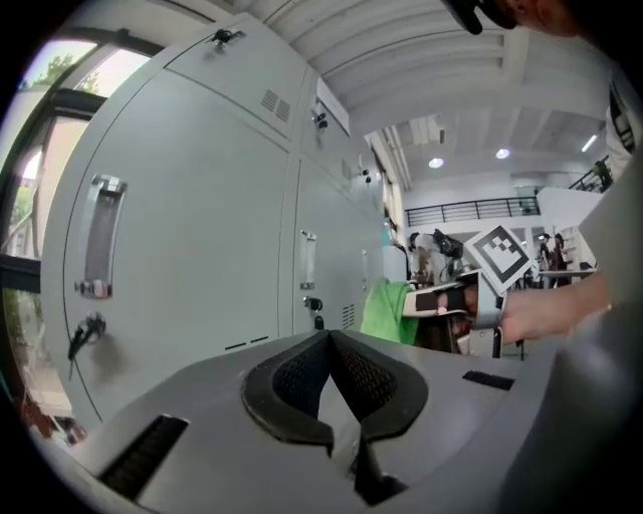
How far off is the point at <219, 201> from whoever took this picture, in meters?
0.159 m
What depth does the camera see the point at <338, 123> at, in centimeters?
43.4 cm
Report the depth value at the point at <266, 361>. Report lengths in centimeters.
6.3 cm
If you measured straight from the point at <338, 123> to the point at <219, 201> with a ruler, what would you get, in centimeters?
52.0 cm
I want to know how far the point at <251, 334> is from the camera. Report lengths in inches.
7.3 in
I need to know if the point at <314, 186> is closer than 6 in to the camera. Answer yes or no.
no
